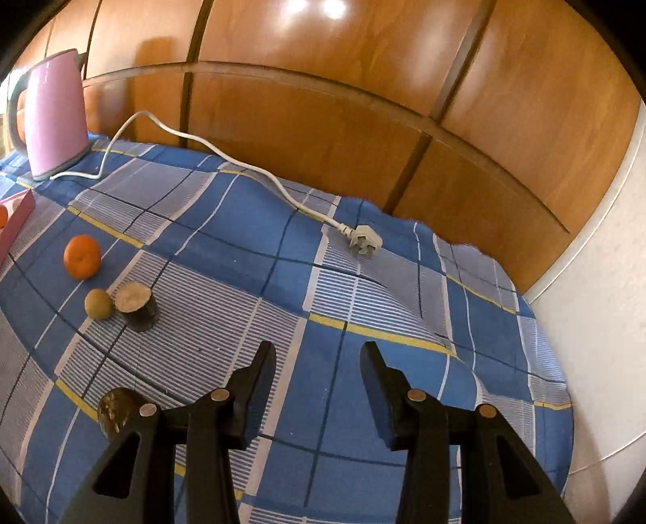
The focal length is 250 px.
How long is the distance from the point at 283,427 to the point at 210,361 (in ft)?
0.231

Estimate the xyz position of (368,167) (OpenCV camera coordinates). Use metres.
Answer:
(0.076, -0.171, 0.339)

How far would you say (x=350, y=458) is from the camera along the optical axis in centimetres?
14.3

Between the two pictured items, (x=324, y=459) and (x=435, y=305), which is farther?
(x=435, y=305)

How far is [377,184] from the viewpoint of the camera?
355 mm

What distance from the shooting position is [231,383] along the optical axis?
84 millimetres

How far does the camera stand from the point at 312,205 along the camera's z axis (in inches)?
12.59

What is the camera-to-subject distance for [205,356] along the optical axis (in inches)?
6.44

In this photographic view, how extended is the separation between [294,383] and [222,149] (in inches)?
14.75

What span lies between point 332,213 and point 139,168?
305 millimetres

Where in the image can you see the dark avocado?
(117,408)

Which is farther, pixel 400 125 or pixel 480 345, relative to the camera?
pixel 400 125

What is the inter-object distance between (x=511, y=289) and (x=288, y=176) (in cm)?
43.0

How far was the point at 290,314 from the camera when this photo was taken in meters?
0.210

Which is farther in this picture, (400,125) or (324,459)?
(400,125)

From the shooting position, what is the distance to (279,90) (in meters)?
0.275

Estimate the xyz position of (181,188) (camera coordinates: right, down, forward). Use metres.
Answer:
(-0.178, -0.121, 0.273)

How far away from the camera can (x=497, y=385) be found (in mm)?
218
